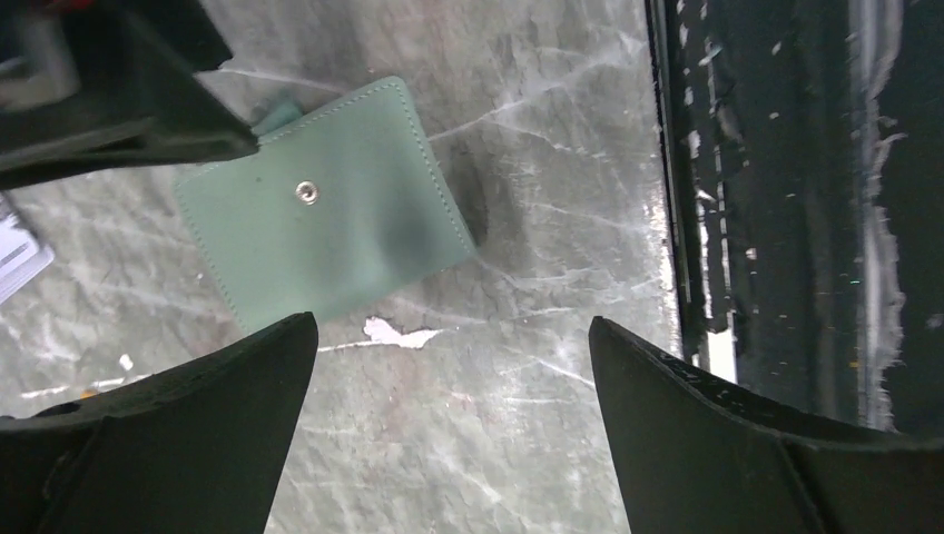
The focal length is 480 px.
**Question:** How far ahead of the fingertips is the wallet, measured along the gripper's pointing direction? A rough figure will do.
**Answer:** Roughly 7 centimetres

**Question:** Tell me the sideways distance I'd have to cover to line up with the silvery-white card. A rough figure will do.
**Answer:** Left: 20 centimetres

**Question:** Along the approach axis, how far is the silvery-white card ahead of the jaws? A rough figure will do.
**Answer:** Roughly 6 centimetres

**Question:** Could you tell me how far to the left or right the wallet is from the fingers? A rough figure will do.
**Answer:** Left: 6 centimetres

